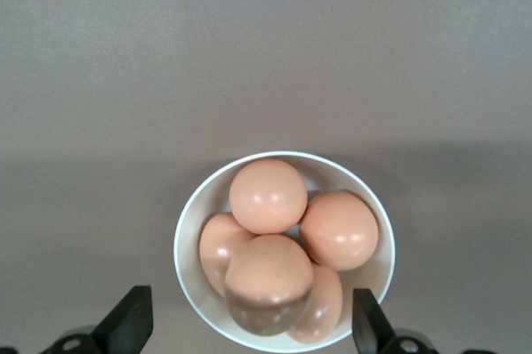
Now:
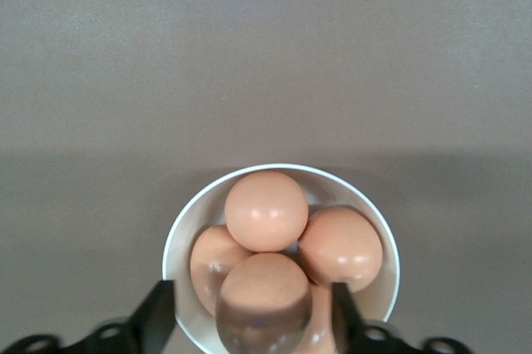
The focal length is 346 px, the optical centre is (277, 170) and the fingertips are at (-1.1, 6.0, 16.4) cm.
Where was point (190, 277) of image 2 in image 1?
[200, 262]
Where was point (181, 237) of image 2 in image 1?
[189, 225]
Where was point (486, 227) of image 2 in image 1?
[479, 206]
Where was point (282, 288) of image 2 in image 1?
[284, 265]
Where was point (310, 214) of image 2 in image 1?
[309, 198]
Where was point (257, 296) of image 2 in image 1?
[261, 273]
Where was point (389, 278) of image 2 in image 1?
[385, 255]
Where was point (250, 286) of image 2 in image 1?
[254, 265]
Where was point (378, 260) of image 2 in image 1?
[374, 238]
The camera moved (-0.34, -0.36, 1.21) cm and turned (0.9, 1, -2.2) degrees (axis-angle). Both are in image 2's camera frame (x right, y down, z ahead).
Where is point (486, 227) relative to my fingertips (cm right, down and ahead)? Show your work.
In image 1: (479, 206)
Lens distortion: small
Corrected for the turn = (479, 206) rotated by (-0.9, -1, 2.2) degrees = (470, 219)
Disparity in x = 470 - 486 = -16 px
Pixels from centre = 470 - 277 = 193 px
Depth = (focal length * move right - pixels from centre * move ahead) / disparity = (346 * (-0.34) - 193 * 1.21) / (-16) = (-117.64 - 233.53) / (-16) = -351.17 / (-16) = 21.9 cm
Right of the camera = (x - centre x) * depth / focal length = (486 - 277) * 21.9 / 346 = 13.2 cm
Down from the camera = (y - centre y) * depth / focal length = (227 - 170) * 21.9 / 346 = 3.6 cm
Offset = (right, down, depth) - fingertips = (13.2, 3.6, 21.9) - (-1.1, 6.0, 16.4) = (14.3, -2.4, 5.5) cm
Between the fingers? no
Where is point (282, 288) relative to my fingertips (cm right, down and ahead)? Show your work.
In image 1: (284, 265)
Lens distortion: small
Corrected for the turn = (284, 265) rotated by (-0.9, -1, 2.2) degrees = (274, 271)
Disparity in y = 271 - 288 = -17 px
Pixels from centre = 271 - 170 = 101 px
Depth = (focal length * move down - pixels from centre * move ahead) / disparity = (346 * (-0.36) - 101 * 1.21) / (-17) = (-124.56 - 122.21) / (-17) = -246.77 / (-17) = 14.5 cm
Right of the camera = (x - centre x) * depth / focal length = (282 - 277) * 14.5 / 346 = 0.2 cm
Down from the camera = (y - centre y) * depth / focal length = (288 - 170) * 14.5 / 346 = 4.9 cm
Offset = (right, down, depth) - fingertips = (0.2, 4.9, 14.5) - (-1.1, 6.0, 16.4) = (1.3, -1.1, -1.9) cm
Between the fingers? maybe
